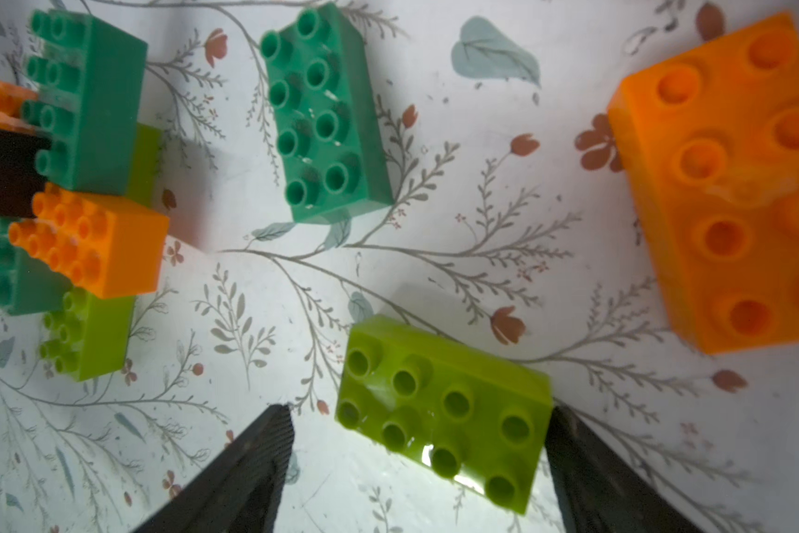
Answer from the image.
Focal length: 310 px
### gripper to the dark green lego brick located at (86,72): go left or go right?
left

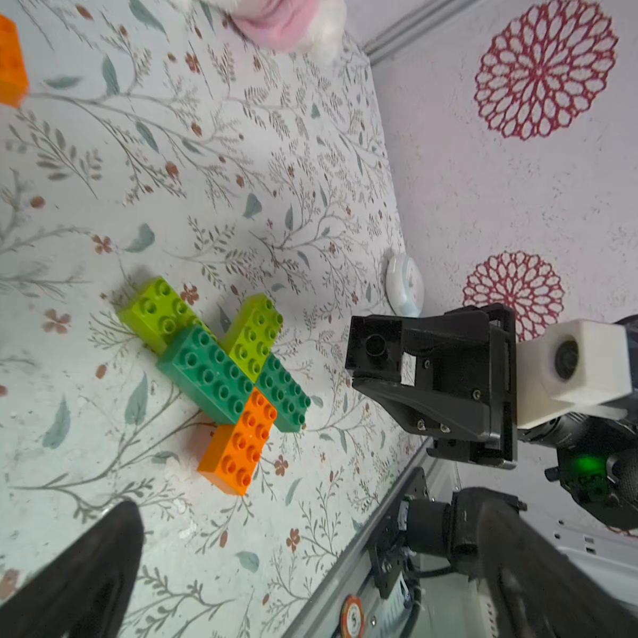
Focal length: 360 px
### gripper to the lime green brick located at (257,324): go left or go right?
left

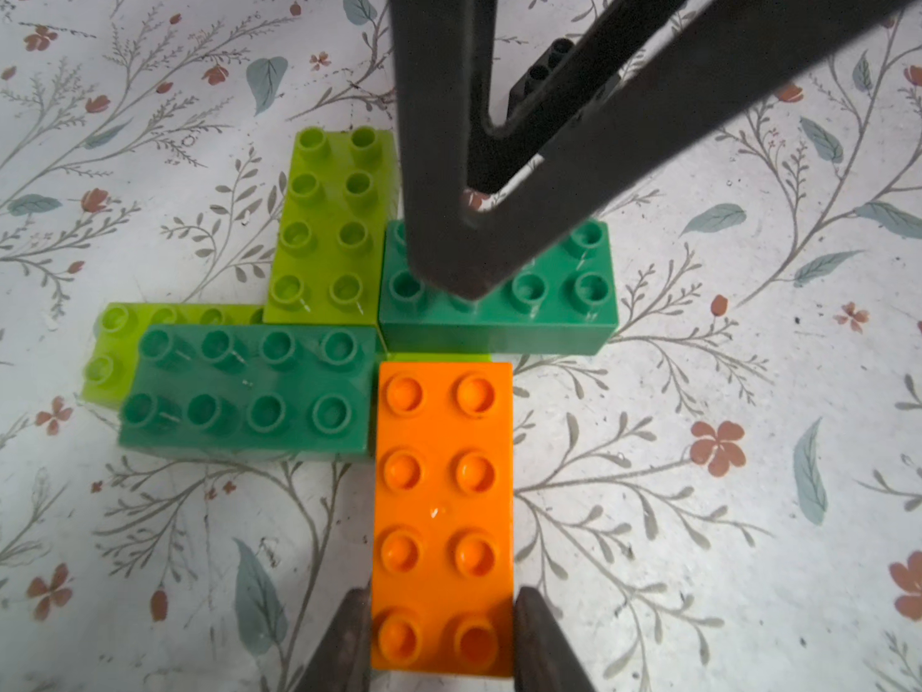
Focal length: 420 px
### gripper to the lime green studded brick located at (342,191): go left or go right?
left

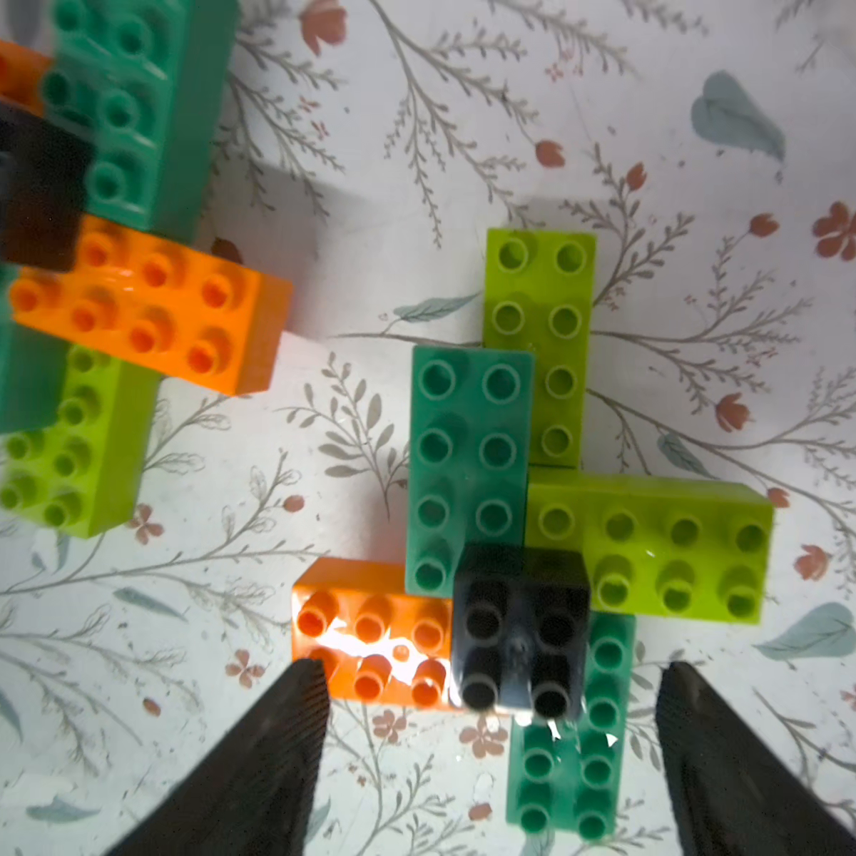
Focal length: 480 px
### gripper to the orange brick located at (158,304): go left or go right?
left

